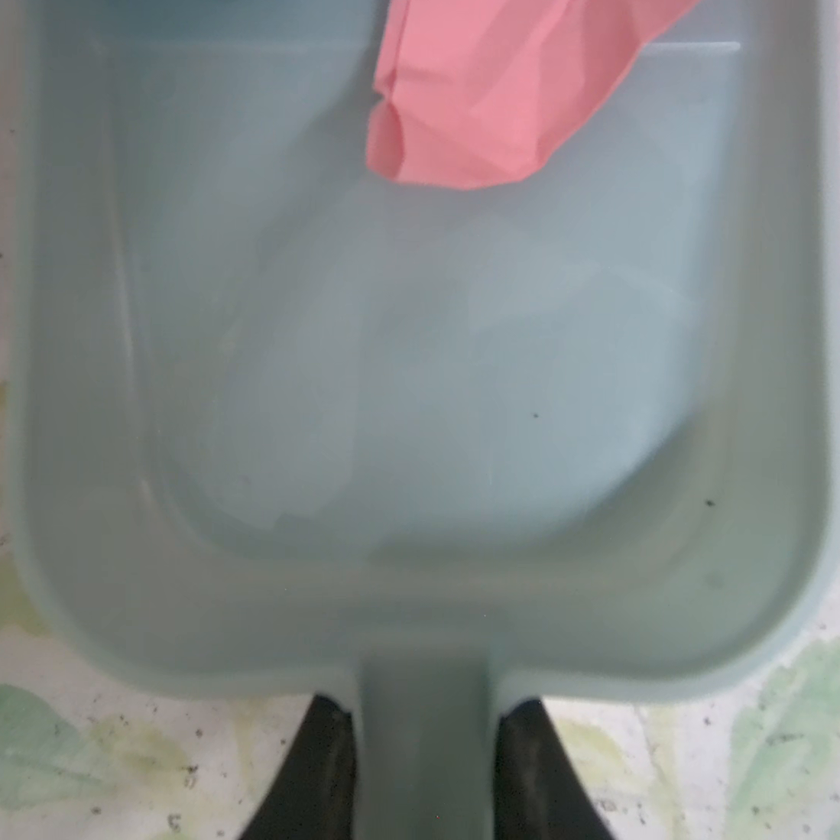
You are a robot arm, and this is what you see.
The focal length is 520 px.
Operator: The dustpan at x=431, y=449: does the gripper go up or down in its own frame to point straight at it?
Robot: Up
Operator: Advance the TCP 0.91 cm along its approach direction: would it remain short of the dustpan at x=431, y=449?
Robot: Yes
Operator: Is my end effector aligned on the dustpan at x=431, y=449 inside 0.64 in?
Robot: No
